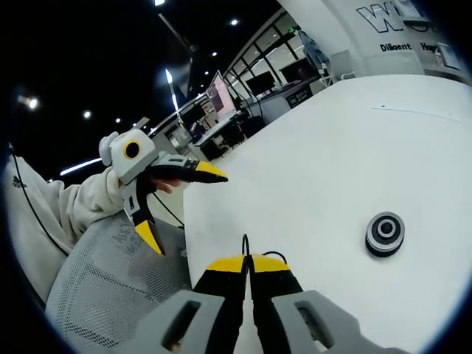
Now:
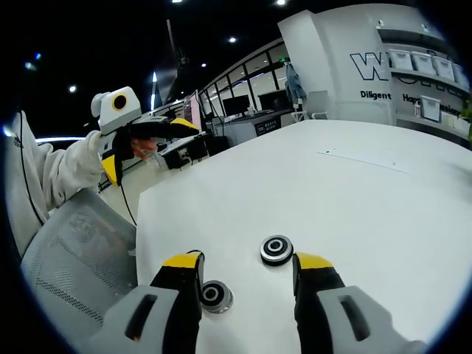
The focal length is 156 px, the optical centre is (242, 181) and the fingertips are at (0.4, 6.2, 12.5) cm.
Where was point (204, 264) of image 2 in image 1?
[289, 267]
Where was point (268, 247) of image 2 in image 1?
[378, 231]
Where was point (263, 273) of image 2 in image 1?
[373, 268]
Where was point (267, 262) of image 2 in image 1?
[376, 253]
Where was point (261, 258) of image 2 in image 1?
[367, 248]
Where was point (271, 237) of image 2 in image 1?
[377, 216]
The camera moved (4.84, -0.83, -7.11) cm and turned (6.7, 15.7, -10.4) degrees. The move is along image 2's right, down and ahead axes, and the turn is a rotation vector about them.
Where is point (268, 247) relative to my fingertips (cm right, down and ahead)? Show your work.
In image 1: (378, 231)
Lens distortion: too large to triangulate
Depth: about 18.5 cm
Right of the camera: about 3.2 cm
Down from the camera: about 8.4 cm
From the fingertips = (right, down, depth) - fingertips = (3.2, 8.4, 18.5) - (0.4, 6.2, 12.5) = (2.8, 2.2, 6.0) cm
Between the fingers? no
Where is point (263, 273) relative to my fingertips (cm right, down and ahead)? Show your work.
In image 1: (373, 268)
Lens distortion: too large to triangulate
Depth: about 17.2 cm
Right of the camera: about 2.6 cm
Down from the camera: about 11.7 cm
From the fingertips = (right, down, depth) - fingertips = (2.6, 11.7, 17.2) - (0.4, 6.2, 12.5) = (2.2, 5.5, 4.7) cm
Between the fingers? no
